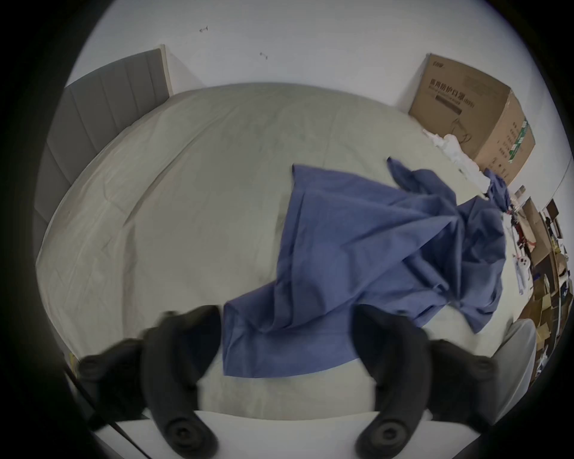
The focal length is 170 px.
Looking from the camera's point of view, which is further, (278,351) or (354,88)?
(354,88)

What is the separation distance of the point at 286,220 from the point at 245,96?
1.899 ft

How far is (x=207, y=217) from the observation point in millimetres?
189

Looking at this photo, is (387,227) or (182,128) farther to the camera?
(182,128)

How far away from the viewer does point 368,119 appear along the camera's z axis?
17.16 inches

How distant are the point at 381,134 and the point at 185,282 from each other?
1.756ft

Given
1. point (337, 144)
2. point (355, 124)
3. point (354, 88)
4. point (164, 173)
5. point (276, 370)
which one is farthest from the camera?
point (354, 88)

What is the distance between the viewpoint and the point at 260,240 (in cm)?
17.8

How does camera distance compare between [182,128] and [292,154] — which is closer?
[292,154]

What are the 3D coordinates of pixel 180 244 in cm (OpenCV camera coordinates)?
(-12.0, 1.7, 16.6)

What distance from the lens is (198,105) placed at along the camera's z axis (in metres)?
0.44

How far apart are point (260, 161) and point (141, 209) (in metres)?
0.20

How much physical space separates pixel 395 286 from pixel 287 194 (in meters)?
0.17

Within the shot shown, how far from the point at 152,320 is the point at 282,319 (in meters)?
0.13

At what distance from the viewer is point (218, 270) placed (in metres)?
0.16

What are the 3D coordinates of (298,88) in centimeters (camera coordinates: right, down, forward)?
(5.1, -66.0, 60.9)

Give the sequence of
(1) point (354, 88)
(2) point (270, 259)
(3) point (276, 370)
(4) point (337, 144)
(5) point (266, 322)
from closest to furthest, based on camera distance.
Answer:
1. (3) point (276, 370)
2. (5) point (266, 322)
3. (2) point (270, 259)
4. (4) point (337, 144)
5. (1) point (354, 88)

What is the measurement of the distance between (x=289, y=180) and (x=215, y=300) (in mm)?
176

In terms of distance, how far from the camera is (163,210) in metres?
0.19

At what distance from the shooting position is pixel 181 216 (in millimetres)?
187

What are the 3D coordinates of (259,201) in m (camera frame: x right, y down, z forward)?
(-0.035, -0.036, 0.207)

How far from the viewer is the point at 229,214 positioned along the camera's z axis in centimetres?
19.3

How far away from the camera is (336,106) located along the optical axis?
47.5cm
